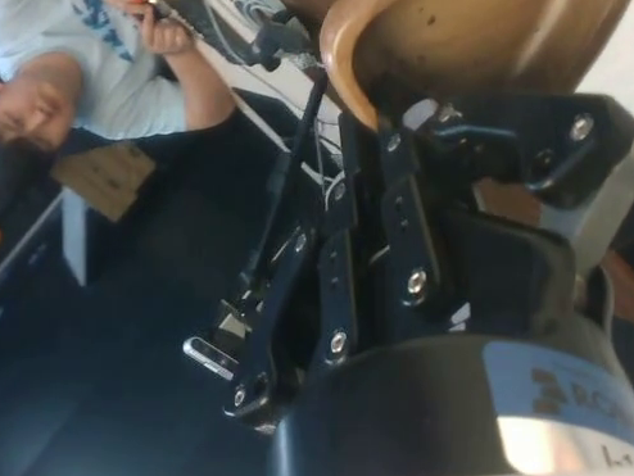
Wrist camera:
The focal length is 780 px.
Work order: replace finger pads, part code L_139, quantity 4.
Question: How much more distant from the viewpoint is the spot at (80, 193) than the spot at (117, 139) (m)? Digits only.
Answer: 1.37

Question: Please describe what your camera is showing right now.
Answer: A black mechanical gripper with jointed fingers and silver screws fills much of the view, next to a curved, tan-brown object. Behind it is a large dark surface, and a person in a light shirt appears upside down at the upper left. Some cables and a piece of brown, cardboard-like material are also visible.

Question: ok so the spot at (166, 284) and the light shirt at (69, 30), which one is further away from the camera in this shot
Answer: spot at (166, 284)

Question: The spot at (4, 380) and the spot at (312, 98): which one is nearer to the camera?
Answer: spot at (312, 98)

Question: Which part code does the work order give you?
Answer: L_139

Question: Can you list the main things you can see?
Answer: I can see a black gripper, a curved tan-brown object, a person, some cables, a brown cardboard-like piece and a dark surface.

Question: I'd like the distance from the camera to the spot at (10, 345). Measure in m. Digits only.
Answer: 3.69

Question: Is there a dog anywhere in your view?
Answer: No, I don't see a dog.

